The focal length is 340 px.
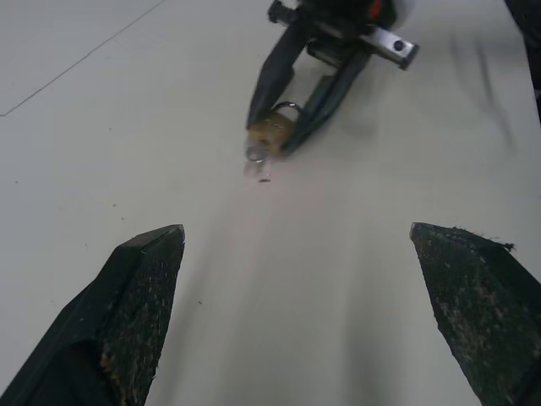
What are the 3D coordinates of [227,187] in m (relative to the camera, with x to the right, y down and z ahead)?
(-0.025, -0.010, 0.200)

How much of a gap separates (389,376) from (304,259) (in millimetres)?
63

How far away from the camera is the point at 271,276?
0.164 m

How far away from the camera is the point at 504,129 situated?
0.225m

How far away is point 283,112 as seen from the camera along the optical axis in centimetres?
23.0

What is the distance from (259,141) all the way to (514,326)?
0.559 ft

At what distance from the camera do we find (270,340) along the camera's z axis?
14.5 centimetres

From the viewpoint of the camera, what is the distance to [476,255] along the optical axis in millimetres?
71

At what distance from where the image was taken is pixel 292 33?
205 millimetres

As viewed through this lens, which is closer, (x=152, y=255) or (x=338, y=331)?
(x=152, y=255)

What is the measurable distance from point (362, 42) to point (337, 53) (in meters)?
0.017

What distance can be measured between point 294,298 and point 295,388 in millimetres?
38

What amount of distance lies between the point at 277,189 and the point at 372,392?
11.3 centimetres

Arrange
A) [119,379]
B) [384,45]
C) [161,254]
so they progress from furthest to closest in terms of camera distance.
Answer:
[384,45] → [161,254] → [119,379]

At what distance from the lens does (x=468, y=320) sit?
7.3 cm

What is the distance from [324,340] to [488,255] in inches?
3.59

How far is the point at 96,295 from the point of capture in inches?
2.46

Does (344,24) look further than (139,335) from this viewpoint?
Yes

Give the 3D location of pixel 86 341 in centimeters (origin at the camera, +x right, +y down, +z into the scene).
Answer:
(-3.1, 2.3, 5.5)

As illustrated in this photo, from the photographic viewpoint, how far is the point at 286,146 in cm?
20.2

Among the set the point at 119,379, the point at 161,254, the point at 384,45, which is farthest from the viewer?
the point at 384,45

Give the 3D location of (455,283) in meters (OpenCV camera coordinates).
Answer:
(0.044, 0.019, 0.079)
